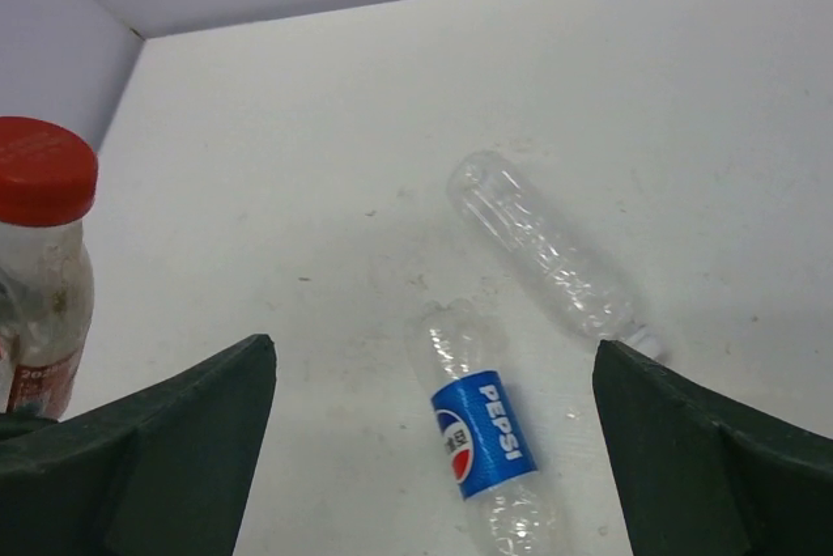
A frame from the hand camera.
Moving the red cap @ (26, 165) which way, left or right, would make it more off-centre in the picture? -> left
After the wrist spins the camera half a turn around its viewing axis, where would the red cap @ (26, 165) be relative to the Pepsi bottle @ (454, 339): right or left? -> right
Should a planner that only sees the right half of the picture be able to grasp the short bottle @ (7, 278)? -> no
